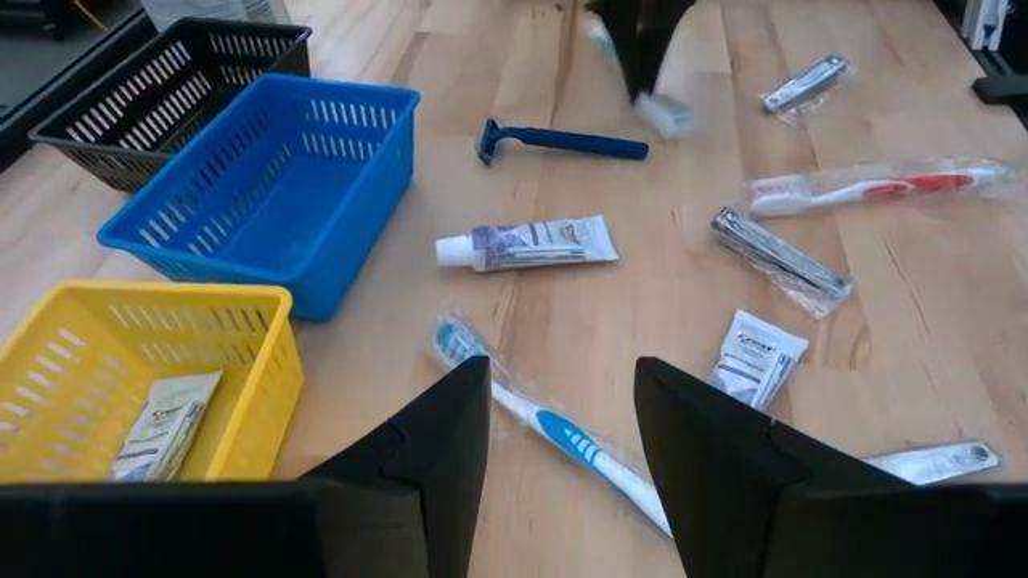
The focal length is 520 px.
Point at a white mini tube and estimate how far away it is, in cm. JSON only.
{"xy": [498, 248], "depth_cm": 28.7}
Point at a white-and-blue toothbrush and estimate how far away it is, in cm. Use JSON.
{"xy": [458, 344], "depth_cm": 25.0}
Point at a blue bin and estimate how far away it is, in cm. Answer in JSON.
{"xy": [265, 207], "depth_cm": 33.2}
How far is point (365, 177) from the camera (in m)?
0.270
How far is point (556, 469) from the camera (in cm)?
23.0
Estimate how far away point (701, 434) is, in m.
0.075
